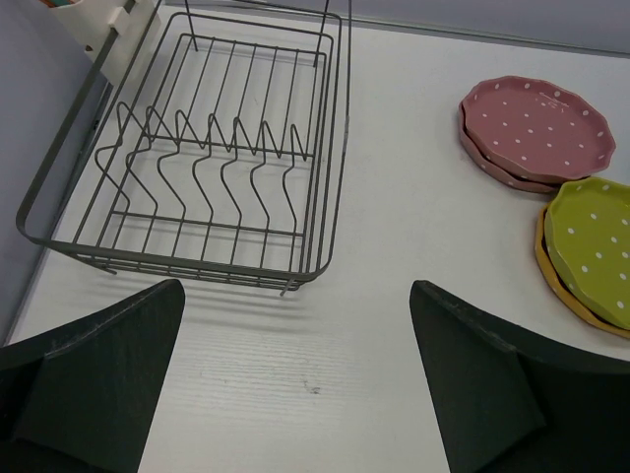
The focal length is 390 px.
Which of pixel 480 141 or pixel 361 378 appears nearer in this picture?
pixel 361 378

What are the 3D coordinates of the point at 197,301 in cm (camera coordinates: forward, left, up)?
(39.2, 11.6, -5.9)

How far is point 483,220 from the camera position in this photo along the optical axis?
0.466 m

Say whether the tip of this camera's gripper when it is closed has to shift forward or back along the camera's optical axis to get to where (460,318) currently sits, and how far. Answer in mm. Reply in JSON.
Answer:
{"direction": "back", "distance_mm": 49}

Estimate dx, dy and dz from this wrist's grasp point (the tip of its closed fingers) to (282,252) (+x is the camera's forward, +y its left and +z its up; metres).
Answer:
(0.274, 0.026, 0.006)

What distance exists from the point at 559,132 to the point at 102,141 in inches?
23.30

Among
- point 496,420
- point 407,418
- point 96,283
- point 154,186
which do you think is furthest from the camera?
point 154,186

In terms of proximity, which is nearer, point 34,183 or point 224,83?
point 34,183

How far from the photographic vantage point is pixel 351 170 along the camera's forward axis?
483mm

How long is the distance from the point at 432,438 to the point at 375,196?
26.5cm

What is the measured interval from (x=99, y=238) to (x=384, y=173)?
13.27 inches

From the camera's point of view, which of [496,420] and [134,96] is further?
[134,96]

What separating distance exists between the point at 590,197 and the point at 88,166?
1.973 ft

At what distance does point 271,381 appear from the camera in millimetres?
364

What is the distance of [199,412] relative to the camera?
347mm

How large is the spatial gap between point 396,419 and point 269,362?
13.1 centimetres

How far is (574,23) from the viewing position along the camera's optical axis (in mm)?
651

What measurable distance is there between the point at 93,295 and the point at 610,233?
0.573m

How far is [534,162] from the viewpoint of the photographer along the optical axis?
18.79 inches

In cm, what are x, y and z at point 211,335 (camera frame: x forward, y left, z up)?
(37.8, 9.8, -9.1)

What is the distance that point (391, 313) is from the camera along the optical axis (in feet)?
1.323

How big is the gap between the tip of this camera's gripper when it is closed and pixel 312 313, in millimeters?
253

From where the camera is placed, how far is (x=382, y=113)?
0.532 metres

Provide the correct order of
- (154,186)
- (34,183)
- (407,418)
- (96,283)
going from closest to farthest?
(34,183) < (407,418) < (96,283) < (154,186)

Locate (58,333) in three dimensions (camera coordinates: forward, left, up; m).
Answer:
(0.091, 0.060, -0.022)

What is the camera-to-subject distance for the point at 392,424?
1.165 ft

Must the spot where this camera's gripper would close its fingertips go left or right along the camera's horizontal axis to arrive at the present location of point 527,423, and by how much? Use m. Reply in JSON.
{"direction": "right", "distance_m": 0.045}
